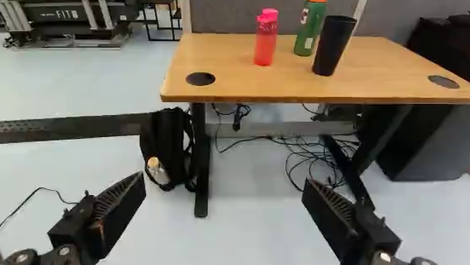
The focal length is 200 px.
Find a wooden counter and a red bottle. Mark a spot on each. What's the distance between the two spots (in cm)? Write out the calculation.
Wooden counter: pixel (241, 83), depth ~ 62.4 cm
Red bottle: pixel (266, 40), depth ~ 67.6 cm
Offset in the image plane ~ 18.1 cm
Depth offset = 67.6 - 62.4 = 5.2 cm
Straight-line distance = sqrt(offset in the image plane**2 + depth offset**2) = sqrt(18.1**2 + 5.2**2) = 18.8 cm
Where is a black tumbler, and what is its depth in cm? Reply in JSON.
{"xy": [334, 46], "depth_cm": 61.0}
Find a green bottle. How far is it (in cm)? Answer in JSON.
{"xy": [308, 31], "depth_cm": 74.8}
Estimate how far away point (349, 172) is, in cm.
113.8
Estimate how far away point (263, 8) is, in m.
0.978
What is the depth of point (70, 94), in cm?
188.1
